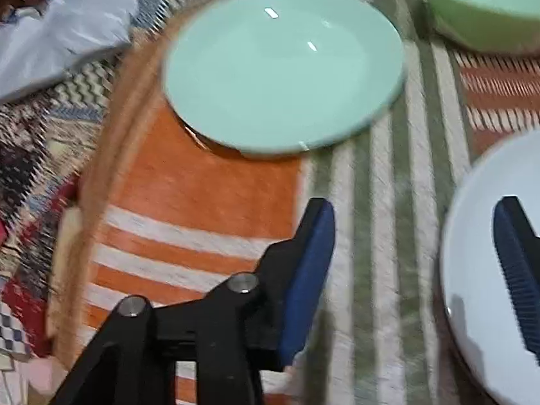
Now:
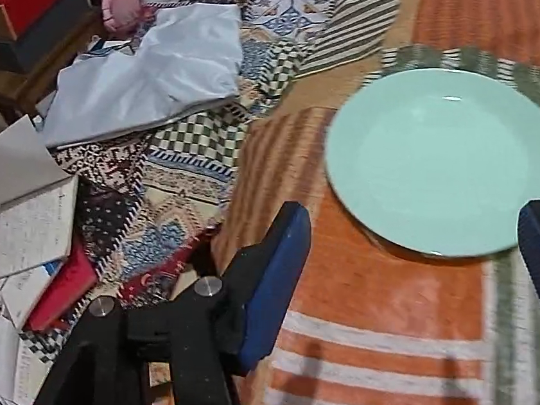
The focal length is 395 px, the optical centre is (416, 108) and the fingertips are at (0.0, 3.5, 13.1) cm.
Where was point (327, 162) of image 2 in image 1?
[167, 75]
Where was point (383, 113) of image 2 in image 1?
[225, 28]
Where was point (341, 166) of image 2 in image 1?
[177, 78]
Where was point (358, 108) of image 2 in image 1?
[203, 26]
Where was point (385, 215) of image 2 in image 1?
[211, 118]
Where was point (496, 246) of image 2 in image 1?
[316, 140]
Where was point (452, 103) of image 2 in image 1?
[295, 16]
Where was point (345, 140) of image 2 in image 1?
[185, 55]
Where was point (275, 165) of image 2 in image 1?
[133, 90]
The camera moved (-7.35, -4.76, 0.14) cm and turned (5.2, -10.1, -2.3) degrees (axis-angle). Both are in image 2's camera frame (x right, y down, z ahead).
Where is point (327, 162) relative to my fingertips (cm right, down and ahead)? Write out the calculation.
Same point in image 1: (167, 75)
Lens distortion: too large to triangulate
Depth by eye: about 27.5 cm
Right of the camera: about -6.3 cm
Down from the camera: about 3.9 cm
Offset = (right, down, depth) - fingertips = (-6.3, 3.9, 27.5) - (0.0, 3.5, 13.1) = (-6.3, 0.4, 14.4) cm
Between the fingers? no
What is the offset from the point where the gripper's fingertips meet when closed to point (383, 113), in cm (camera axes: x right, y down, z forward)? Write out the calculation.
Same point in image 1: (225, 28)
Lens distortion: too large to triangulate
Depth by eye: about 33.1 cm
Right of the camera = (x - centre x) * depth / focal length = (383 - 416) * 33.1 / 395 = -2.8 cm
Down from the camera = (y - centre y) * depth / focal length = (113 - 108) * 33.1 / 395 = 0.4 cm
Offset = (right, down, depth) - fingertips = (-2.8, 0.4, 33.1) - (0.0, 3.5, 13.1) = (-2.8, -3.1, 20.0) cm
Between the fingers? no
